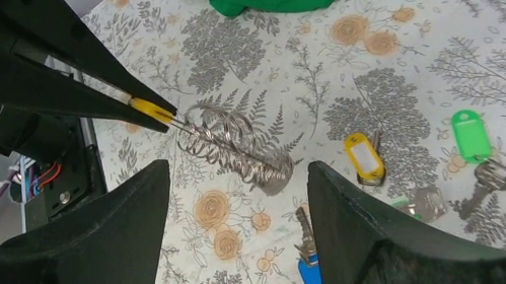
Q1. Which of the yellow-tagged key at pixel x=368, y=163 or the yellow tag at pixel x=147, y=108 could the wrist camera touch with a longer straight move?
A1. the yellow-tagged key

Q2. If this photo were rotated 180 degrees, would the yellow-tagged key at pixel x=368, y=163 end up to the left or right of the yellow tag at pixel x=147, y=108?
A2. left

Q3. If this image were projected onto a thin screen and watched from behind the screen, would the yellow tag at pixel x=147, y=108 appear to the right or left of the yellow-tagged key at pixel x=368, y=163?
A3. right

Q4. In a coordinate system for this image where y increases upward, would the yellow-tagged key at pixel x=368, y=163 get a higher y value than the yellow tag at pixel x=147, y=108?
A4. no

